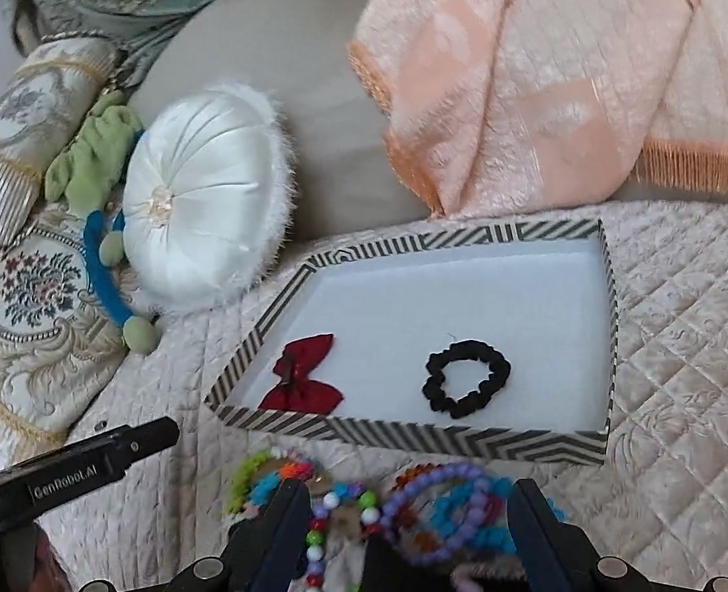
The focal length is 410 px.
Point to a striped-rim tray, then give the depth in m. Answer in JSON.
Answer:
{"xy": [419, 437], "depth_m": 0.236}

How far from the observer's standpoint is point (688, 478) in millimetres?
154

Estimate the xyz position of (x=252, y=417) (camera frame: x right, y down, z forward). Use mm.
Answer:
(-94, 97, 319)

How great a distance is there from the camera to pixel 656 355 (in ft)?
0.758

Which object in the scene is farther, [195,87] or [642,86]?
[195,87]

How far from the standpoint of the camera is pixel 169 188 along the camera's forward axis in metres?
0.592

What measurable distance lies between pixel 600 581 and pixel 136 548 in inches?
15.13

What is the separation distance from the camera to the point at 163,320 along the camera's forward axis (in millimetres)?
716

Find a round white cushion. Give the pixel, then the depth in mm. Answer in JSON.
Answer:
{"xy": [207, 192], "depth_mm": 548}

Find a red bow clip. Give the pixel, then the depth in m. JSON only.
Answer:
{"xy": [303, 378], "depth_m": 0.357}

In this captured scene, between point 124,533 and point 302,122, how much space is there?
58.6cm

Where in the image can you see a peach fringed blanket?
(631, 46)

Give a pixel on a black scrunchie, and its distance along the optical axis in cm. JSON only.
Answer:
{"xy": [466, 378], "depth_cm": 28.4}

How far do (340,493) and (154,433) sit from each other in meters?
0.117

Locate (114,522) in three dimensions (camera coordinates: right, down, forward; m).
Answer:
(-0.272, 0.216, 0.323)

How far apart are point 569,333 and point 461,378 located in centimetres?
8.9

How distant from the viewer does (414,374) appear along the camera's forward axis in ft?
1.020

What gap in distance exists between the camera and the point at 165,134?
0.575 metres

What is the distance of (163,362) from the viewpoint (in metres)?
0.567

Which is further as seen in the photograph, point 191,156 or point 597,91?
point 191,156

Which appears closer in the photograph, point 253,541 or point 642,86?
point 253,541

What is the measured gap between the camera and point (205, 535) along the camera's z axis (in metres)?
0.262
